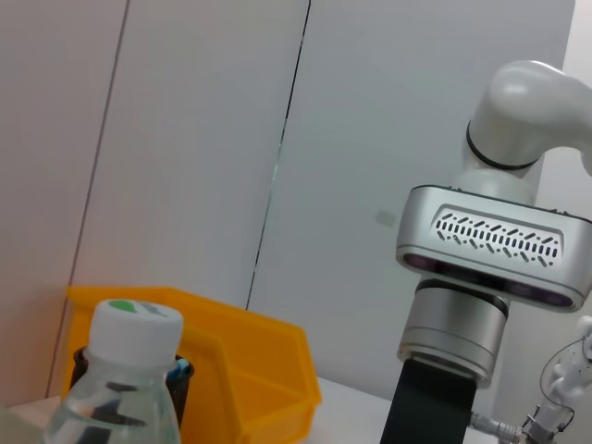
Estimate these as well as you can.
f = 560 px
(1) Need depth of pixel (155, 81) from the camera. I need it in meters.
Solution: 0.626 meters
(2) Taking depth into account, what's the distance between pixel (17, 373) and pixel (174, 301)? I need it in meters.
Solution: 0.170 meters
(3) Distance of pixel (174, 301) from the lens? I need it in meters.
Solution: 0.629 meters
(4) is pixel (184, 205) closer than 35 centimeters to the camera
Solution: No
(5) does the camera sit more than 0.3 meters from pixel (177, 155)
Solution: Yes
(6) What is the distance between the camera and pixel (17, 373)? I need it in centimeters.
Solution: 52.0 centimeters
